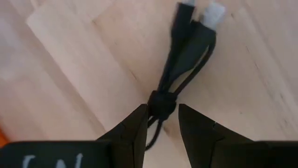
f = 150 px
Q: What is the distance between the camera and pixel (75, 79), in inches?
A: 5.1 inches.
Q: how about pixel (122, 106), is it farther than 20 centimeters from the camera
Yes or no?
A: No.
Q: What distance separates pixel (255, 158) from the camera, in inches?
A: 1.5 inches.
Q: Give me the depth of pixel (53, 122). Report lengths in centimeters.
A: 14.4 centimeters.
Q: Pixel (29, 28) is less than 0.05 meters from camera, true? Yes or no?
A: No.
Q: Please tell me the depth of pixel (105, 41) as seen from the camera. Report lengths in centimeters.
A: 11.7 centimeters.
